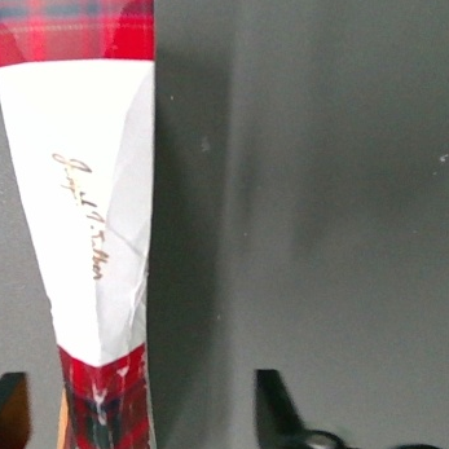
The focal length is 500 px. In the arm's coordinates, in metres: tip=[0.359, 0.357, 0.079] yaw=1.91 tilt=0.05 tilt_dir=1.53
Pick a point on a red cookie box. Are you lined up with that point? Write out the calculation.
Red cookie box: at (87, 243)
Spot straight below the gripper: (137, 384)
Gap right in the image ≈ -0.011 m
Gap up in the image ≈ 0.054 m
Image right, in the arm's axes = (cos(yaw), sin(yaw)) = (cos(1.91), sin(1.91)) = (-0.333, 0.943)
Image up, in the arm's axes = (-sin(yaw), cos(yaw)) = (-0.943, -0.333)
Move = gap right × image right + gap up × image up = -0.011 × (-0.333, 0.943) + 0.054 × (-0.943, -0.333) = (-0.047, -0.028) m
New position = tip + move = (0.359, 0.357) + (-0.047, -0.028) = (0.312, 0.329) m
Length of the move = √((-0.047)² + (-0.028)²) = 0.055 m
Lined up (within 0.02 m)? 0.055 ≥ 0.02, so no
